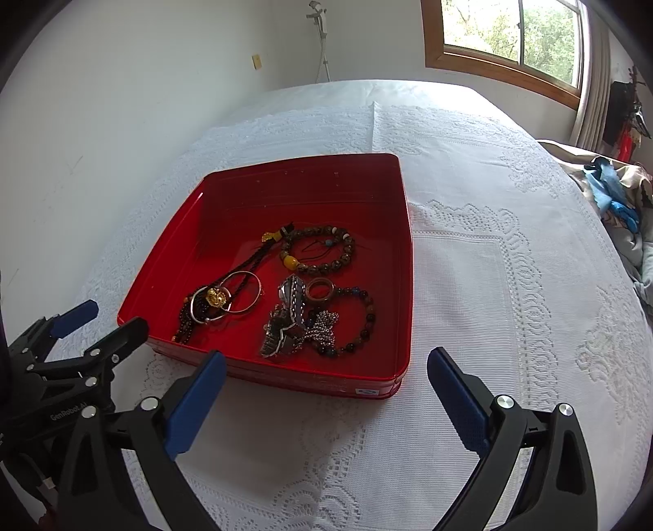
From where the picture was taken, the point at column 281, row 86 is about 1.248 metres away.
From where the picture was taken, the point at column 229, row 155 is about 0.481 metres away.
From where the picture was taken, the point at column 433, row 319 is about 0.199 metres away.
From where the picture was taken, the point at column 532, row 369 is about 0.151 metres away.
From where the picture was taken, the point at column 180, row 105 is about 0.579 metres away.
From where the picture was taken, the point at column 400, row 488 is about 0.126 metres away.
